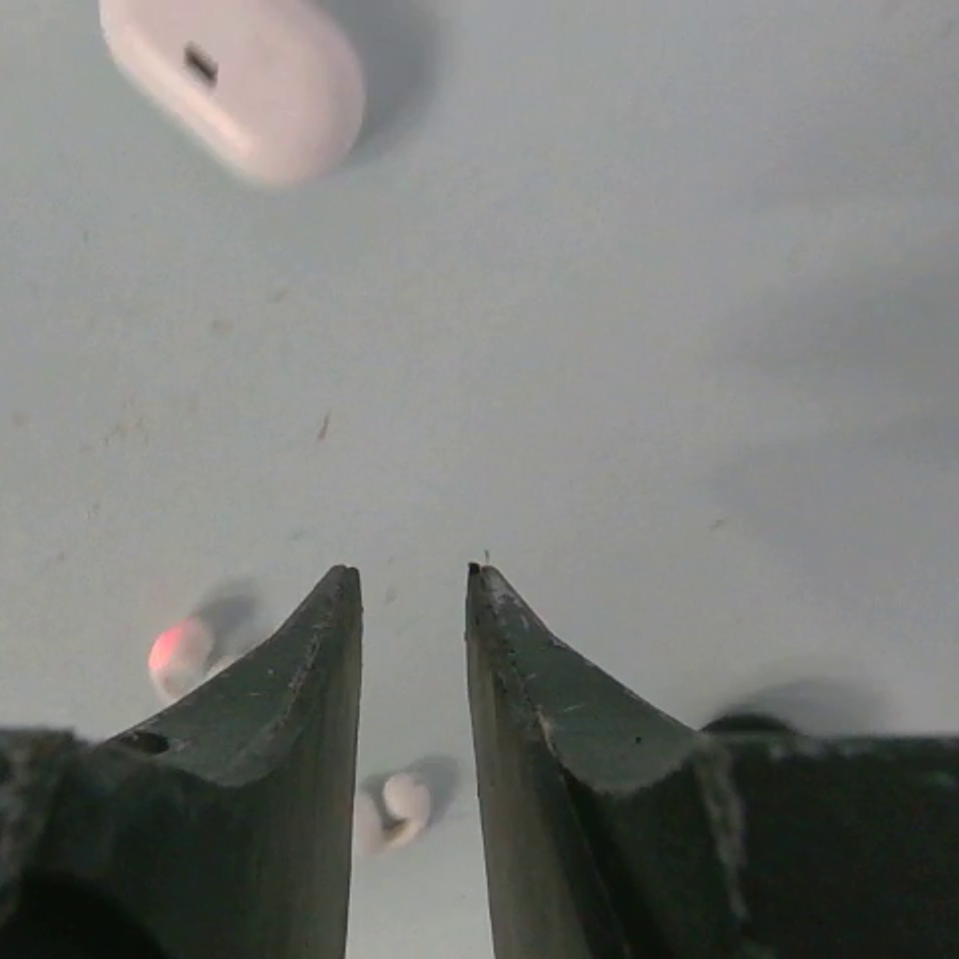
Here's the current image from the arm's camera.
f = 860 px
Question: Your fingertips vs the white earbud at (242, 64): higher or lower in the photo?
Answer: lower

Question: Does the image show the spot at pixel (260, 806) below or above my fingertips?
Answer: below

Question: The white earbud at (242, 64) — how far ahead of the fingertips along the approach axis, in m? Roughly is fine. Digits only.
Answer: 0.11

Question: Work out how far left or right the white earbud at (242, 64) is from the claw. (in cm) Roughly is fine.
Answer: 4 left

